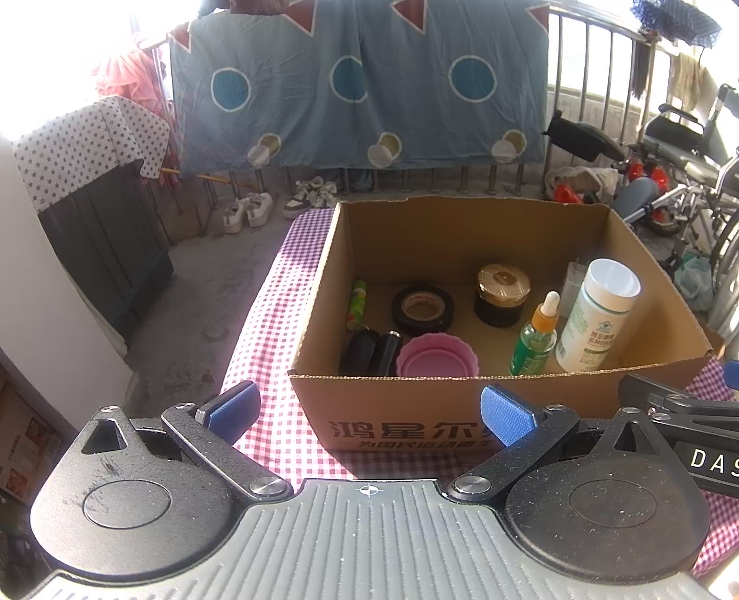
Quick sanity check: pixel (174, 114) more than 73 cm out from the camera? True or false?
true
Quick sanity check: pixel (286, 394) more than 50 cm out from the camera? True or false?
false
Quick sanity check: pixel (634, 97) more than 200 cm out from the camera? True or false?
false
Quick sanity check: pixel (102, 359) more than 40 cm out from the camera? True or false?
true
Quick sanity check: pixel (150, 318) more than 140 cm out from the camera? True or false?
false
